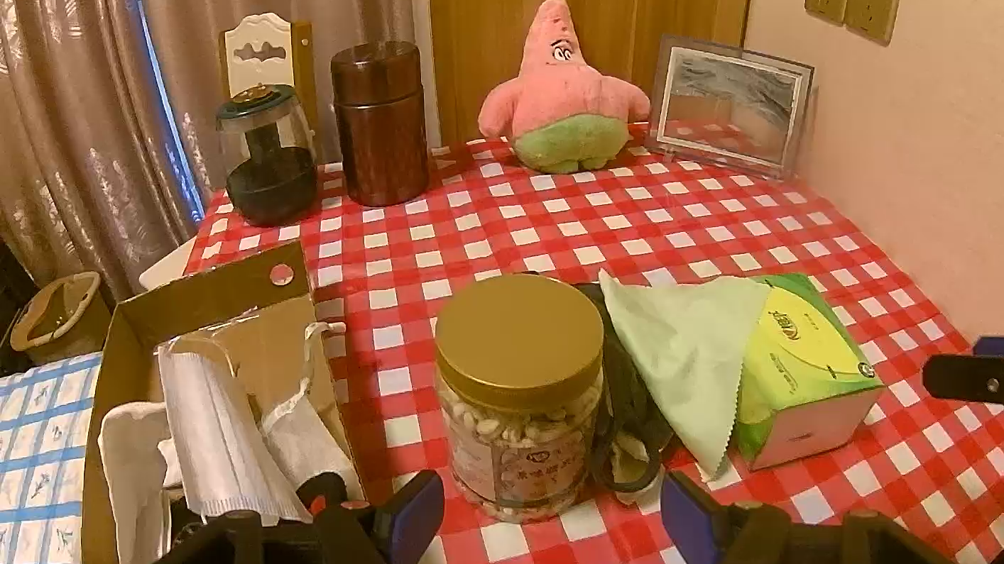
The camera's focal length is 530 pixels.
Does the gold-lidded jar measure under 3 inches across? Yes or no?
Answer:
No.
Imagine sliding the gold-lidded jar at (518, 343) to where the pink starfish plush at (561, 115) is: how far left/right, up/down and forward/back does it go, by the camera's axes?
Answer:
1.1 inches to the right; 11.3 inches up; 12.9 inches forward.
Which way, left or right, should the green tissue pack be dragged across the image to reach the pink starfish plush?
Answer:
Left.
